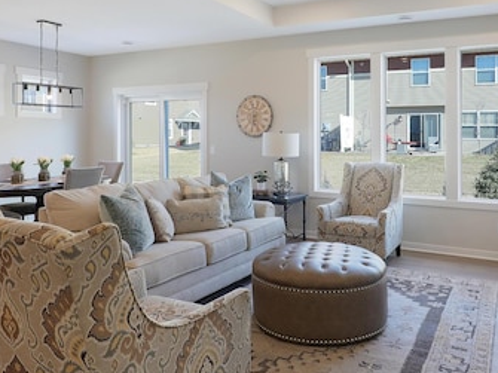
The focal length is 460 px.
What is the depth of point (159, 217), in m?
3.58
